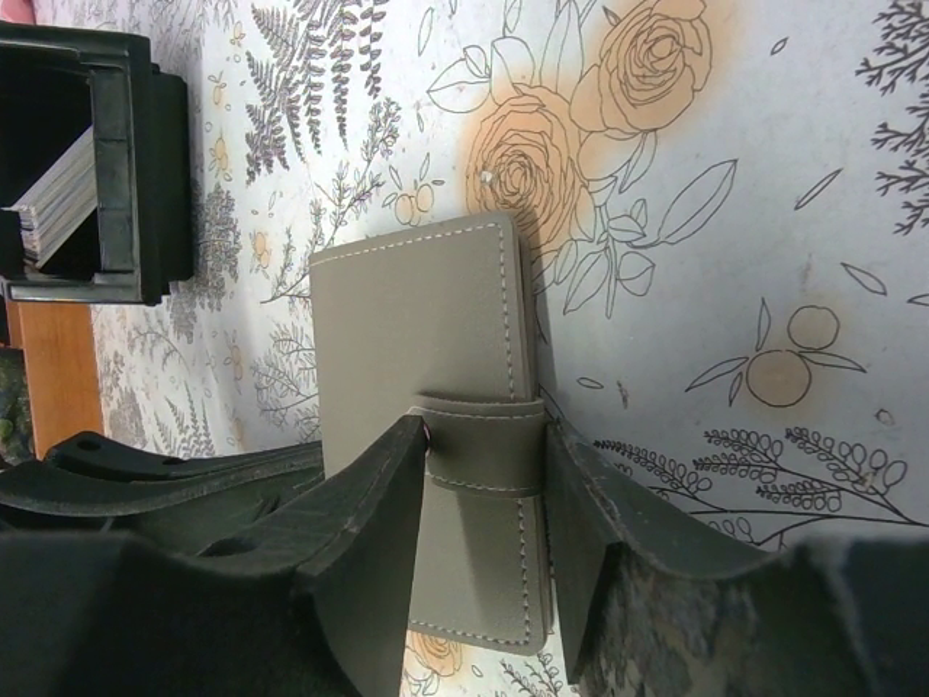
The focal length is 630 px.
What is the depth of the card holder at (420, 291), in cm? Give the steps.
Physical span ≈ 10.6 cm
Edges: (413, 228), (453, 638)
Span in the image = √((453 − 413)² + (638 − 228)²) = 412 px
Distance from the camera = focal length × physical span ÷ span in the image = 630 × 10.6 ÷ 412 = 16.2 cm
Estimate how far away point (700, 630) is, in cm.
4.8
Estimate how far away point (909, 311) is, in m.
0.097
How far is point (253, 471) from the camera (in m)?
0.203
